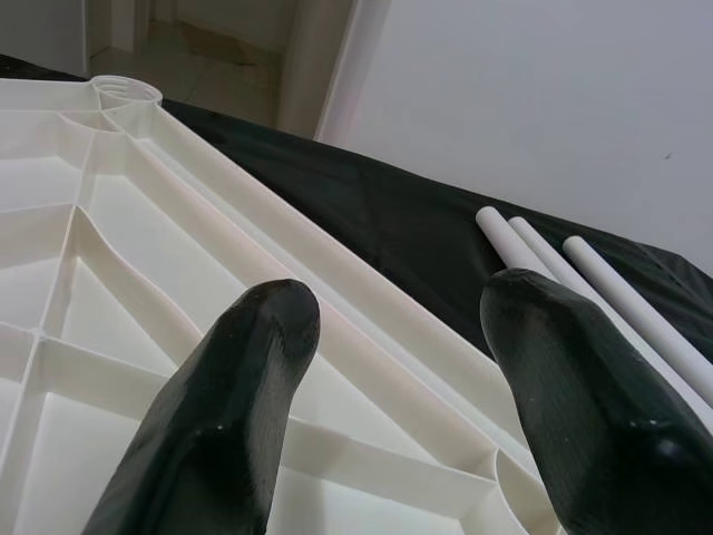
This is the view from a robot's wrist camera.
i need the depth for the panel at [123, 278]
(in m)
0.18 meters
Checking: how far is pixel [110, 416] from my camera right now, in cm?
15 centimeters
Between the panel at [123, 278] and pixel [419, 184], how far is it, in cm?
33 centimeters
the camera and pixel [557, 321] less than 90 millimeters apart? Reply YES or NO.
YES
